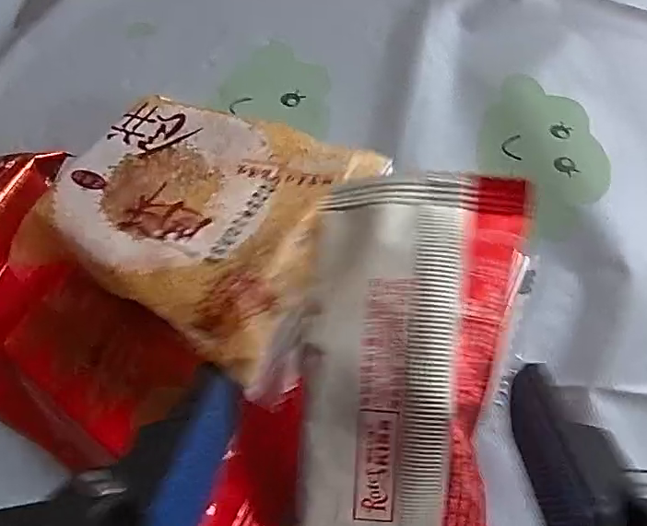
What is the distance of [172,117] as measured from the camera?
0.15 metres

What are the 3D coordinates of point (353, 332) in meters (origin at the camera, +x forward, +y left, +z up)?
(0.111, -0.006, -0.014)

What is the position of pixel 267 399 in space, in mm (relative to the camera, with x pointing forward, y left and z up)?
(116, 12, -28)

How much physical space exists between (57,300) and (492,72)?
0.16 meters

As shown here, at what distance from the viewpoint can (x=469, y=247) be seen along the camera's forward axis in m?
0.11

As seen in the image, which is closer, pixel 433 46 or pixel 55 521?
pixel 55 521

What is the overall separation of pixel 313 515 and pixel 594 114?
15.7 cm

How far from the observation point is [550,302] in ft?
0.49

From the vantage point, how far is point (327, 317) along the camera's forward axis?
11.3 cm

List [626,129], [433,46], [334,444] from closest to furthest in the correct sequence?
1. [334,444]
2. [626,129]
3. [433,46]

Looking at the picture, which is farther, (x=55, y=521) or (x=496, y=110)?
(x=496, y=110)

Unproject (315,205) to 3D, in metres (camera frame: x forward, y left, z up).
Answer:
(0.128, 0.002, 0.013)

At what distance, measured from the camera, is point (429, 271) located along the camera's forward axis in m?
0.11

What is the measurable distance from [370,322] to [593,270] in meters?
0.08

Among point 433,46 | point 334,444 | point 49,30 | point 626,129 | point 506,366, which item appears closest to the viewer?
point 334,444

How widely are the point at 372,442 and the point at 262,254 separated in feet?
0.15

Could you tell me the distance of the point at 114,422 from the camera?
0.12 meters

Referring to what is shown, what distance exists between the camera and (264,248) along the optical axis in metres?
0.12

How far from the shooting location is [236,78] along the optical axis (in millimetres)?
196

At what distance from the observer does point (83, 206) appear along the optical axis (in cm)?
13.1

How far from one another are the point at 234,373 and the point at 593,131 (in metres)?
0.14

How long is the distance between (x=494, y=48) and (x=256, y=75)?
0.292ft

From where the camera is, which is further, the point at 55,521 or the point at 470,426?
the point at 470,426
